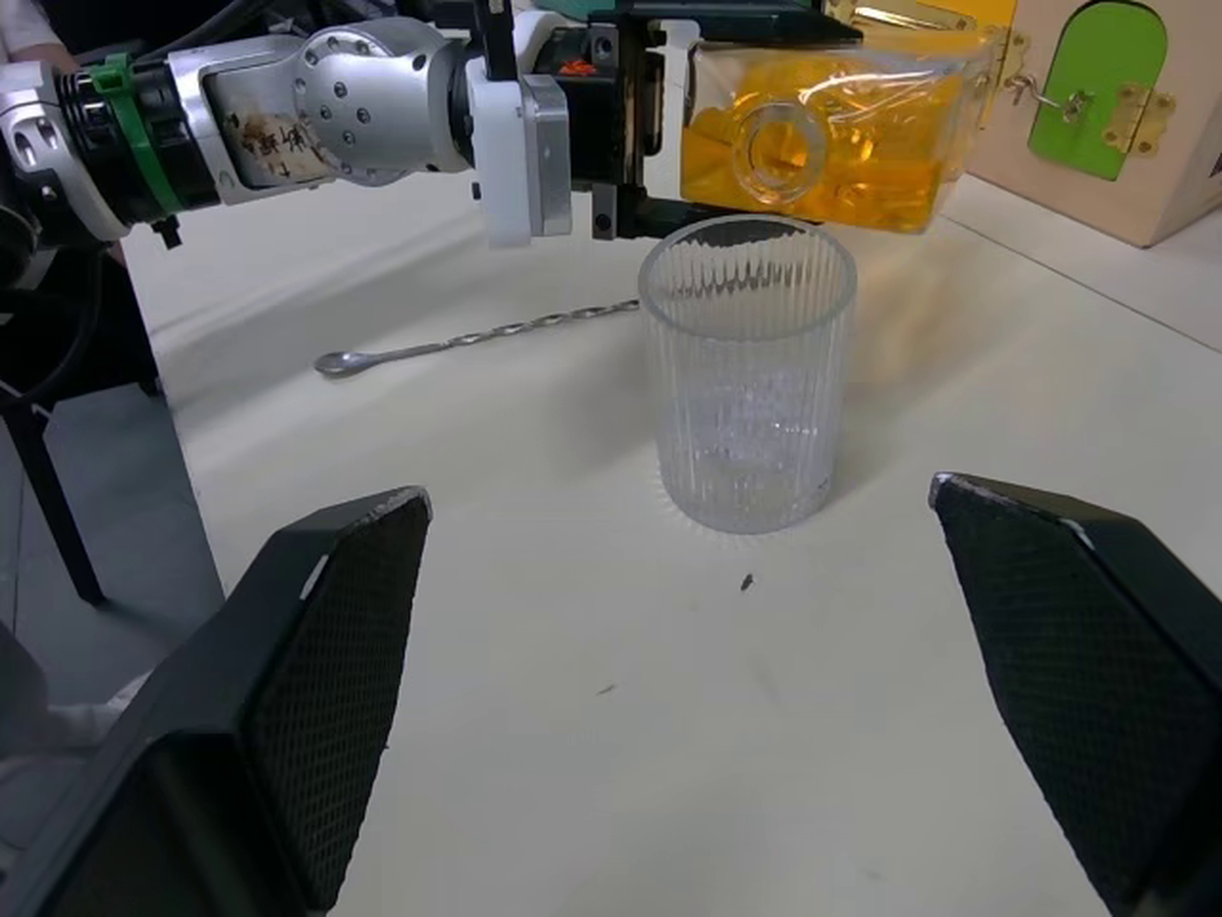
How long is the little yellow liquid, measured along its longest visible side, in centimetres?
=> 8.6 centimetres
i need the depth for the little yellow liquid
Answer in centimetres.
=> 24.0 centimetres
